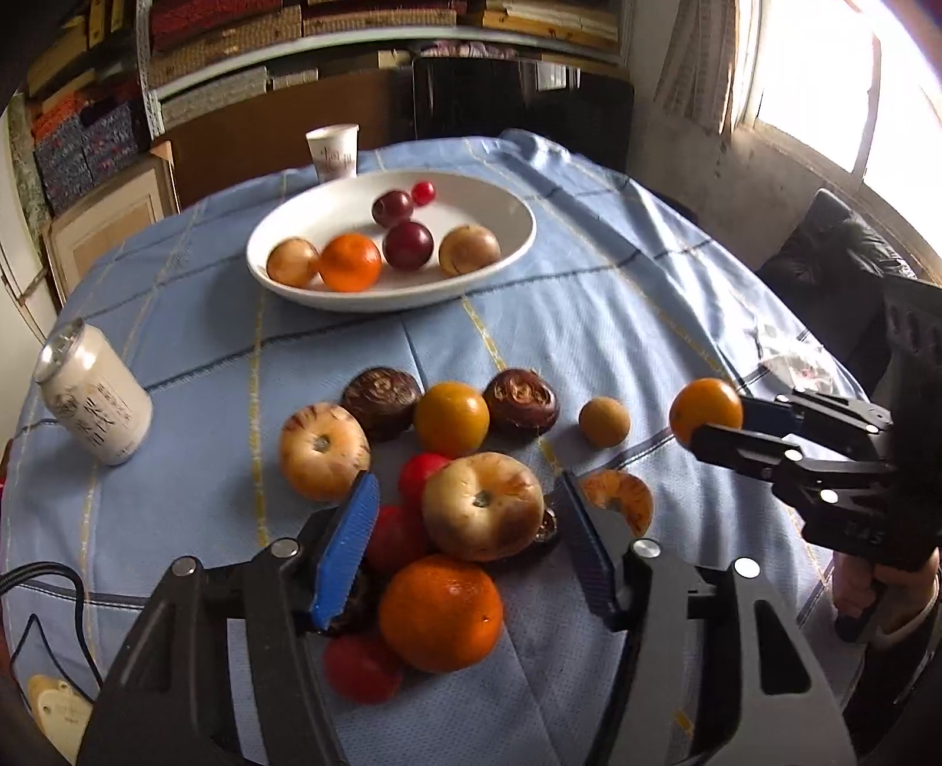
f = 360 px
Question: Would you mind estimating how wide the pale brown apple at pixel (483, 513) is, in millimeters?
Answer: Best guess: 45 millimeters.

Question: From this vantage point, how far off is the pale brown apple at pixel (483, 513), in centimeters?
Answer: About 12.1 centimeters from the camera.

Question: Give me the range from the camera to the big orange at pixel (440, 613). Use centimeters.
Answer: 10.4 centimeters.

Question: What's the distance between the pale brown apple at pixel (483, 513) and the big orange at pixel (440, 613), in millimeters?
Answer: The distance is about 38 millimeters.

